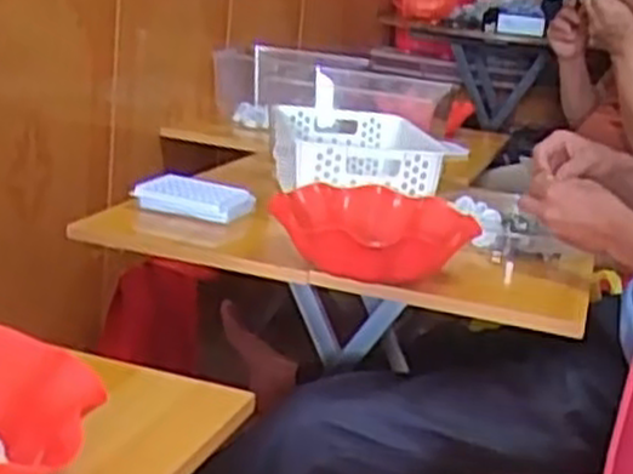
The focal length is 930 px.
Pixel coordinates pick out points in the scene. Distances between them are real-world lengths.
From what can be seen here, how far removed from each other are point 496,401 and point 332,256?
0.25 meters

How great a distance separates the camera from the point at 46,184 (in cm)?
143.2

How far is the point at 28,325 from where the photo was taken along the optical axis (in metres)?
1.58

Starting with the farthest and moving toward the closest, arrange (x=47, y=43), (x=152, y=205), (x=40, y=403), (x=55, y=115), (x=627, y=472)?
(x=55, y=115) → (x=47, y=43) → (x=152, y=205) → (x=627, y=472) → (x=40, y=403)

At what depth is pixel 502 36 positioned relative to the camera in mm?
2581

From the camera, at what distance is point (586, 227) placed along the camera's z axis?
1.04 m

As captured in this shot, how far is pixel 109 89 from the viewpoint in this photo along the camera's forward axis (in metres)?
1.75

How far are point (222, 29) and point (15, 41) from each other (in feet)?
2.55

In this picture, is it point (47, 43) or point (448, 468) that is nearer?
point (448, 468)

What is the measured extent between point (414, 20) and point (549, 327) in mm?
1821

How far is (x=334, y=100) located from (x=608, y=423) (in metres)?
0.72

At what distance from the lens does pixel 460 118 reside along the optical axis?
2124 mm

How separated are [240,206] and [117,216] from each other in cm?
16.1

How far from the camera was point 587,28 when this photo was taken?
5.985 ft

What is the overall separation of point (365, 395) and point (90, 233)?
37.8 centimetres

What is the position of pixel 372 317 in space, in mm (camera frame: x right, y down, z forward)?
(73, 103, 1195)

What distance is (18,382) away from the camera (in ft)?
2.05

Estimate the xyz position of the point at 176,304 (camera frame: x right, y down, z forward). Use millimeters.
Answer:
(-245, 119, 1654)

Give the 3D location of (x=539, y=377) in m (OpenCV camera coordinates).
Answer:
(0.249, 0.157, 1.029)

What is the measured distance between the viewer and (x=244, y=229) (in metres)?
1.20

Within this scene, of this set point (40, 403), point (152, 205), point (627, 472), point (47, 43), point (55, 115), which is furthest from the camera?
point (55, 115)

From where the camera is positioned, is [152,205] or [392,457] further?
[152,205]

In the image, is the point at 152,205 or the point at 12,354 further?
the point at 152,205
